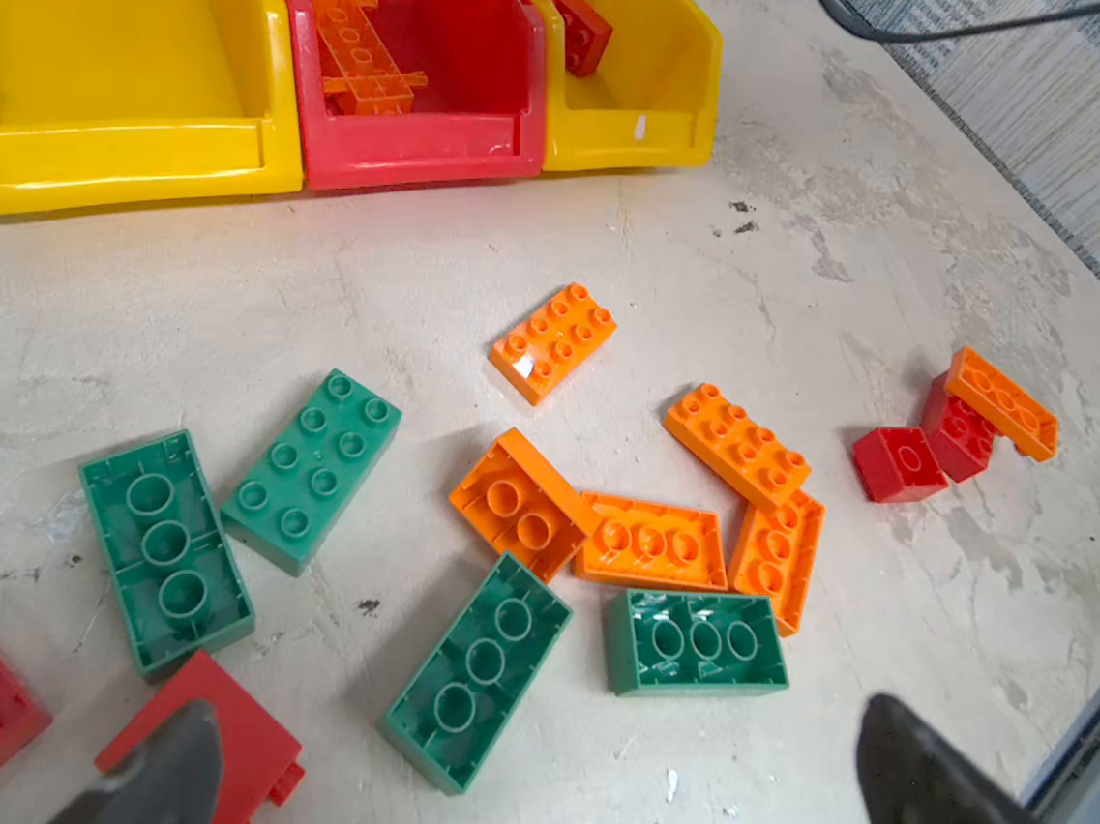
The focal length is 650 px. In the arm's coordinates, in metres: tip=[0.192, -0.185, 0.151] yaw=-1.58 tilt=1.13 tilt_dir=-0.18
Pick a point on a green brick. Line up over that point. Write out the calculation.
Green brick: at (448, 717)
Spot straight below the gripper: (379, 800)
Gap right in the picture: about 0.016 m
Gap up in the picture: about 0.020 m
Picture right, in the arm's axes = (cos(yaw), sin(yaw)) = (cos(-1.58), sin(-1.58)) = (-0.009, -1.000)
Picture up, in the arm's axes = (-sin(yaw), cos(yaw)) = (1.000, -0.009)
Move = gap right * picture right + gap up * picture up = 0.016 * (-0.009, -1.000) + 0.020 * (1.000, -0.009) = (0.020, -0.016) m
Target = tip + move = (0.192, -0.185) + (0.020, -0.016) = (0.212, -0.201) m
Distance to move = sqrt(0.020^2 + (-0.016)^2) = 0.026 m
Lined up already (within 0.02 m)? 0.026 >= 0.02, so no
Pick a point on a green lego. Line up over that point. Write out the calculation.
Green lego: at (183, 600)
Spot straight below the gripper: (379, 800)
Gap right in the picture: about -0.068 m
Gap up in the picture: about 0.047 m
Picture right, in the arm's axes = (cos(yaw), sin(yaw)) = (cos(-1.58), sin(-1.58)) = (-0.009, -1.000)
Picture up, in the arm's axes = (-sin(yaw), cos(yaw)) = (1.000, -0.009)
Move = gap right * picture right + gap up * picture up = -0.068 * (-0.009, -1.000) + 0.047 * (1.000, -0.009) = (0.048, 0.068) m
Target = tip + move = (0.192, -0.185) + (0.048, 0.068) = (0.240, -0.117) m
Distance to move = sqrt(0.048^2 + 0.068^2) = 0.083 m
Lined up already (within 0.02 m)? 0.083 >= 0.02, so no
